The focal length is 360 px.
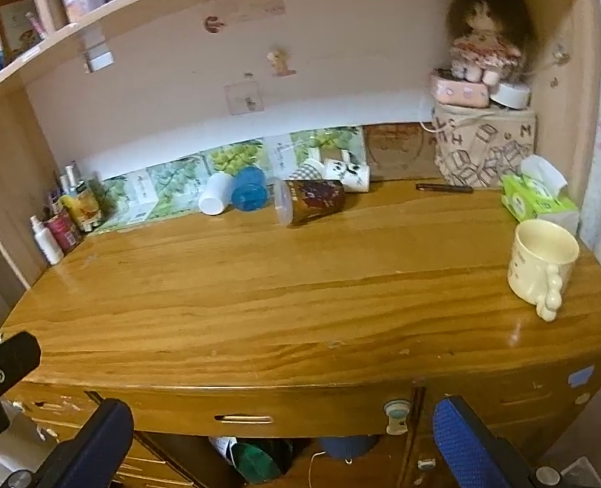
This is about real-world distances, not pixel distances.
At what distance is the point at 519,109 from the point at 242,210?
598 mm

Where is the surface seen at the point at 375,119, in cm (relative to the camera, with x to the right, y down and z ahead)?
(16.2, -27.2, 73.9)

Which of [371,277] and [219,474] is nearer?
[371,277]

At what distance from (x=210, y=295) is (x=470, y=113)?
54.4 cm

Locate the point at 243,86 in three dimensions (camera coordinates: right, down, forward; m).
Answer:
(-0.117, -0.339, 0.714)

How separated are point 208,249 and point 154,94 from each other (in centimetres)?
39.7

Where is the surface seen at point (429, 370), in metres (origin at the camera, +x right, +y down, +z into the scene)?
(0.143, 0.135, 0.363)

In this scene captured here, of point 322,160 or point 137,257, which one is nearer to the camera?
point 137,257

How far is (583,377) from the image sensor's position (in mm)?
359

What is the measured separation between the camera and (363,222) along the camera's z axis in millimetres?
619

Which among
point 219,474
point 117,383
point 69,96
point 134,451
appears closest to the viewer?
point 117,383

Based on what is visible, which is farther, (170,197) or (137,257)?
(170,197)

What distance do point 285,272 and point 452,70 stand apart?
0.506 m

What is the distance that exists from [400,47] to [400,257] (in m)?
0.444

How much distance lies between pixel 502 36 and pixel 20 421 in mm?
1381

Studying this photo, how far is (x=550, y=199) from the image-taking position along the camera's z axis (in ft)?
1.567

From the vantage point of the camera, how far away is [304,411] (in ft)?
1.365

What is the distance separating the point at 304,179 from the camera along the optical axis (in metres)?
0.631

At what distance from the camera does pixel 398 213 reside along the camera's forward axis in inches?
24.70

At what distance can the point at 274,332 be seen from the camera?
1.476 ft

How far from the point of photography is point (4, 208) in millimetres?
626

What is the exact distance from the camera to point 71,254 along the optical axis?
761mm

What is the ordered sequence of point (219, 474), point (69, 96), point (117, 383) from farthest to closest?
point (219, 474) > point (69, 96) > point (117, 383)
